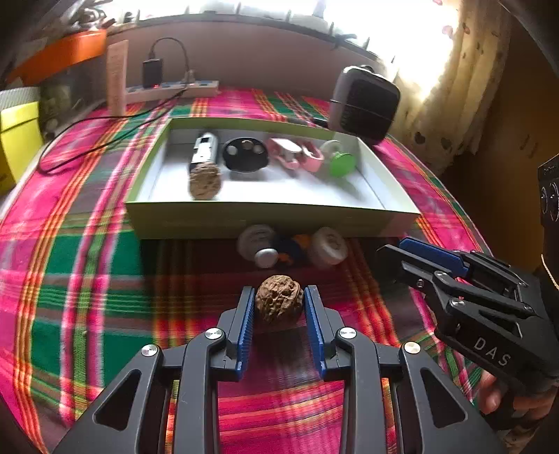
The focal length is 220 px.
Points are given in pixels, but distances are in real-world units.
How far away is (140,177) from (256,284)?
114 millimetres

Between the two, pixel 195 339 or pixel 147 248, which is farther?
pixel 147 248

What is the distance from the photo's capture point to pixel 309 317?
0.097 meters

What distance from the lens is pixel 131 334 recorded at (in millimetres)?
94

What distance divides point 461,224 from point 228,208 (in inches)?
14.47

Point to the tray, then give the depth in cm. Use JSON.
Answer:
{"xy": [273, 218], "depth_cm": 14.0}

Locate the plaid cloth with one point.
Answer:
(87, 265)

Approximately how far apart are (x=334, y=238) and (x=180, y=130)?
201 mm

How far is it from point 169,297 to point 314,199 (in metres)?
0.149

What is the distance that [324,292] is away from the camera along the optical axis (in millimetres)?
141

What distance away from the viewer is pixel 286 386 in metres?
0.098

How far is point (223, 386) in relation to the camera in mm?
91

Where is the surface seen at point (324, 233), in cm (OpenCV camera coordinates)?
(3.0, -0.2, 14.4)

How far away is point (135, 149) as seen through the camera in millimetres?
200

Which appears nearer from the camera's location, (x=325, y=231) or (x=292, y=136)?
(x=325, y=231)

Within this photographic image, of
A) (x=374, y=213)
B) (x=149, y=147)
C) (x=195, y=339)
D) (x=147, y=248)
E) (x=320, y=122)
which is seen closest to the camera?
(x=195, y=339)

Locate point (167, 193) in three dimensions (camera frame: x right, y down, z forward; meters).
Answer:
(-0.095, -0.037, 0.164)

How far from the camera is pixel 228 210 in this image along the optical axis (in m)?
0.127

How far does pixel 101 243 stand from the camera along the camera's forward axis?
122mm
